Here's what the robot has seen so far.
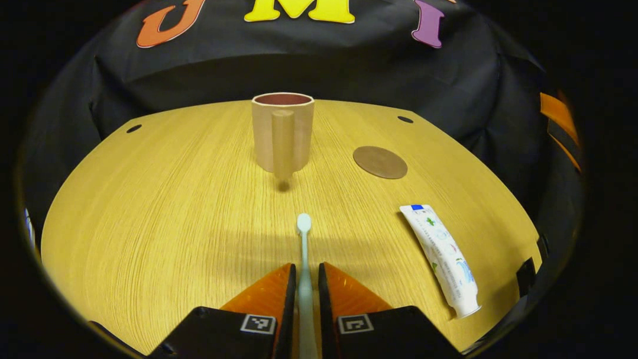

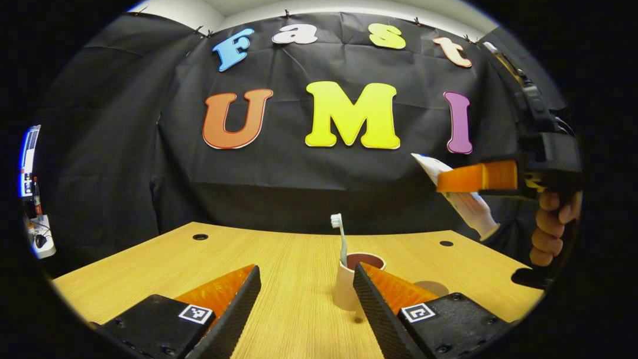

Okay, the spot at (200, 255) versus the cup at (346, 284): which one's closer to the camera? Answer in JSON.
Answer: {"estimate": "cup at (346, 284)"}
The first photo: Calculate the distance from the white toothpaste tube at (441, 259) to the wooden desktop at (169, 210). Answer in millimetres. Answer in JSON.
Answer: {"estimate_mm": 300}
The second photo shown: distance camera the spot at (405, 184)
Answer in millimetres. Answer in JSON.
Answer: {"estimate_mm": 627}
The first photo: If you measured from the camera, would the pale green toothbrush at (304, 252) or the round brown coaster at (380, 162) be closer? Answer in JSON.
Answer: {"estimate": "pale green toothbrush"}
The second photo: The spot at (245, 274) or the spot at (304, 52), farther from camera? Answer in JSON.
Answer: {"estimate": "spot at (304, 52)"}
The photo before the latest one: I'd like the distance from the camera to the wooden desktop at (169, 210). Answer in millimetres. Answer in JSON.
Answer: {"estimate_mm": 166}
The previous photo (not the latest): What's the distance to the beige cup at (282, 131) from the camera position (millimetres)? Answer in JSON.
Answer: {"estimate_mm": 167}
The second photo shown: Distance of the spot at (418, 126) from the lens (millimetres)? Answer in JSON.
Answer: {"estimate_mm": 632}
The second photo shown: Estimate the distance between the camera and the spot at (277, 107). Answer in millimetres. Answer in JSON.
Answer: {"estimate_mm": 648}
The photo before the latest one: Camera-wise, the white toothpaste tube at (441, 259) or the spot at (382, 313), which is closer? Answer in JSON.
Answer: {"estimate": "spot at (382, 313)"}
